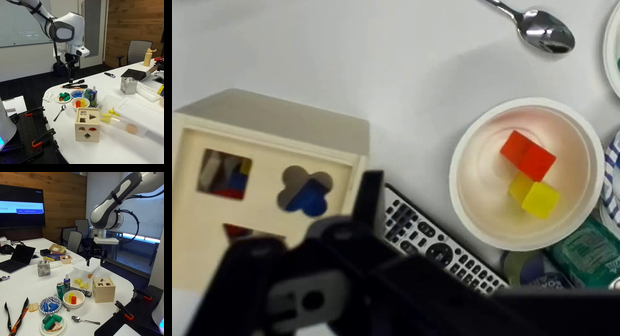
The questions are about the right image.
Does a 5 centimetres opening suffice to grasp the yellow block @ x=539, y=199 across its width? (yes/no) Yes
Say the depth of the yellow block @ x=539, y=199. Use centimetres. 43.6
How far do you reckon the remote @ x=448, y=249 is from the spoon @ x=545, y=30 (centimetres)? 24.9
